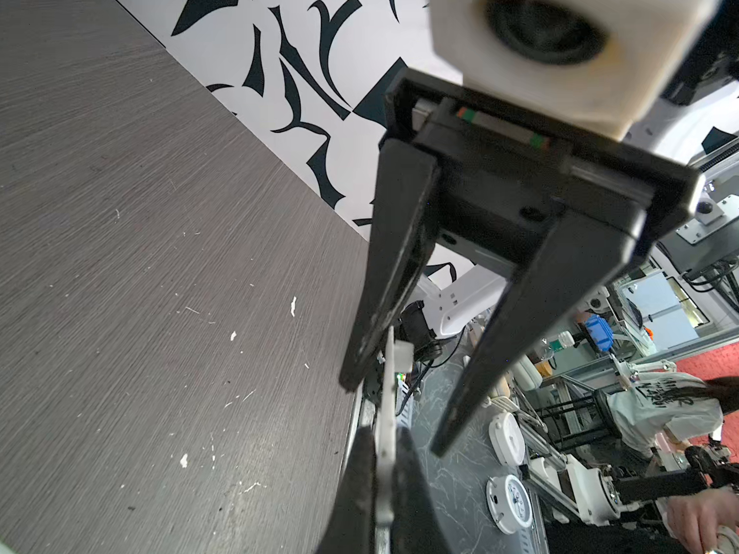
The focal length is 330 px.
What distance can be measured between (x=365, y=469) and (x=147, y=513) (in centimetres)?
33.5

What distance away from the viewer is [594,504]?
2.886ft

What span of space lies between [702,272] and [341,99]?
75.4 centimetres

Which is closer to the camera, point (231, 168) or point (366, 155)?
point (231, 168)

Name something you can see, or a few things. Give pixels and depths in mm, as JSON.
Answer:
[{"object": "thin white battery cover", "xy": [388, 418], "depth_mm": 93}]

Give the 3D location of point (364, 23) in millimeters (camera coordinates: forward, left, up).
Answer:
(568, 9, 424)

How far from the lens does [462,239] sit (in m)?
0.14

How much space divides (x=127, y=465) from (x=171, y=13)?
0.70 m

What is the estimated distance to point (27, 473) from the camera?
0.879 ft

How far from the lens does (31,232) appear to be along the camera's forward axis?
0.33 m

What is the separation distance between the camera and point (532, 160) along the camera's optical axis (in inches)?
3.82

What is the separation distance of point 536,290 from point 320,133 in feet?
2.27

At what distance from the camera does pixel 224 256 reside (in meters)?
0.48

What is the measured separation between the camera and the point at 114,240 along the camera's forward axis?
0.38 meters

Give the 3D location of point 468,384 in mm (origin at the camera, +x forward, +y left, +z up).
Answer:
(100, -30, -30)

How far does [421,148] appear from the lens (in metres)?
0.11

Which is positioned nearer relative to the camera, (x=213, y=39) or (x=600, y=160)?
(x=600, y=160)

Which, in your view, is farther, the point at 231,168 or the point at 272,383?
the point at 231,168
